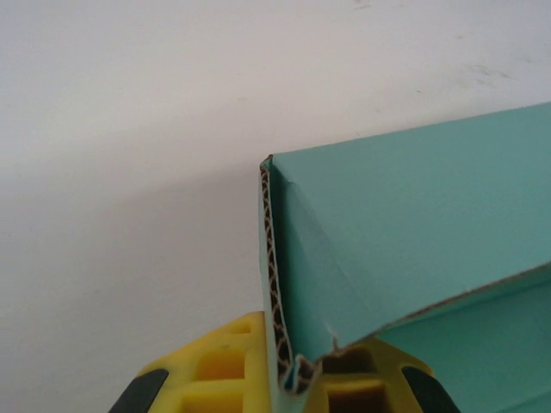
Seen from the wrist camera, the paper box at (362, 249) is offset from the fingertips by 2.0 cm to the right.
